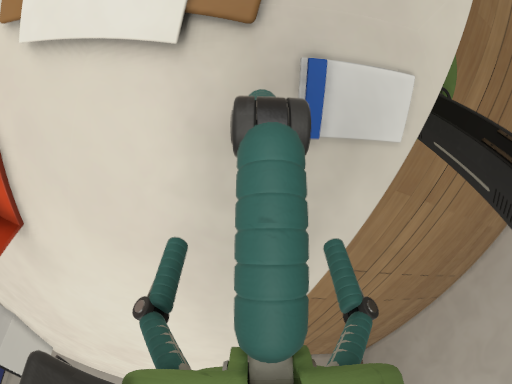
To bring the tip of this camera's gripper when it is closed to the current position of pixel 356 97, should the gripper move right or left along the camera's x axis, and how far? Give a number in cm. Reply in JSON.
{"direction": "right", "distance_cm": 6.6}

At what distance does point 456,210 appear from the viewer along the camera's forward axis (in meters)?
1.21

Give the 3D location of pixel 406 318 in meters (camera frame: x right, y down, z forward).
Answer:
(1.827, 1.536, 2.218)

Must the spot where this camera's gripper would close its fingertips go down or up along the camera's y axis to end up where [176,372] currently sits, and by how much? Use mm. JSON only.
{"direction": "down", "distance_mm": 24}

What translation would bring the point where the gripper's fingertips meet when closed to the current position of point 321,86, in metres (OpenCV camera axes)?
(0.040, -0.075, 0.004)

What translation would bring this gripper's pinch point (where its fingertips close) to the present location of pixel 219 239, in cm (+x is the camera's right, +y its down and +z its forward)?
(-3.5, 3.5, 8.8)

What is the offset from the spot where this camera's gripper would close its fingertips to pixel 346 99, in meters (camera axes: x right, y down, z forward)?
(0.059, -0.071, 0.012)

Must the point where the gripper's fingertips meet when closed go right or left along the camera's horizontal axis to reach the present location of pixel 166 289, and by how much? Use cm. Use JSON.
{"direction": "left", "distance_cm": 4.7}

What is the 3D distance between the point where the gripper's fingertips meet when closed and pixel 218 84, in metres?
0.08

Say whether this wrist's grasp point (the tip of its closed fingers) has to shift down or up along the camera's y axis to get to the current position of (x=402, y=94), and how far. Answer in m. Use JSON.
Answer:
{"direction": "up", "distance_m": 0.079}

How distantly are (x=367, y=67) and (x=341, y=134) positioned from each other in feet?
0.17

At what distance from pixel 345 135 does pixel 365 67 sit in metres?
0.05

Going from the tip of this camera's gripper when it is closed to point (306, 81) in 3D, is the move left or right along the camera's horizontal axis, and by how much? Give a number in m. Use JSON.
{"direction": "right", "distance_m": 0.030}

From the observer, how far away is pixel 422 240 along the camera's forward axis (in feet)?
4.45

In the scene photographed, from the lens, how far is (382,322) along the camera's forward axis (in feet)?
7.13

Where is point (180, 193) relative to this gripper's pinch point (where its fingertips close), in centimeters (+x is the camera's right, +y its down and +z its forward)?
(-6.2, -0.8, 5.7)

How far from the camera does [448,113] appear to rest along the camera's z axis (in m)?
0.42

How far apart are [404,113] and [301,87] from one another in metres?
0.08

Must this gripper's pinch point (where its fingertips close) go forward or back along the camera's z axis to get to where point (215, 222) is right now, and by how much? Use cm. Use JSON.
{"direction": "forward", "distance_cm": 7.6}

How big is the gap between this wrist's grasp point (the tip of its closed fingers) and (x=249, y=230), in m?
0.09
